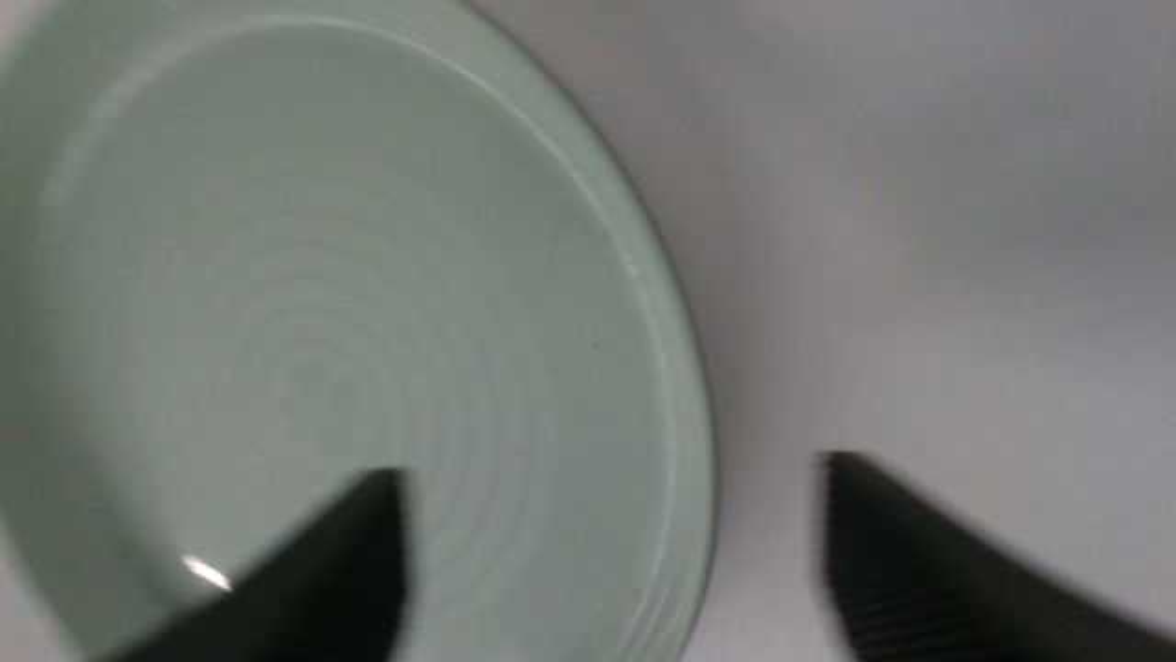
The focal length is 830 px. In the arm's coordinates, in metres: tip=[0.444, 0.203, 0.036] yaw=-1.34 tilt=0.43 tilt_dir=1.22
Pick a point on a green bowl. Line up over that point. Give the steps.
Green bowl: pixel (350, 350)
Where the gripper would land: (696, 481)
Error right in the image ≈ -0.077 m
Error up in the image ≈ 0.022 m
Image right, in the arm's axes = (cos(yaw), sin(yaw)) = (cos(-1.34), sin(-1.34)) = (0.229, -0.973)
Image up, in the arm's axes = (-sin(yaw), cos(yaw)) = (0.973, 0.229)
Move = error right × image right + error up × image up = -0.077 × (0.229, -0.973) + 0.022 × (0.973, 0.229) = (0.004, 0.080) m
New position = tip + move = (0.444, 0.203) + (0.004, 0.080) = (0.448, 0.283) m
Length of the move = √(0.004² + 0.080²) = 0.080 m
Lined up to begin with (within 0.02 m)? 0.080 ≥ 0.02, so no
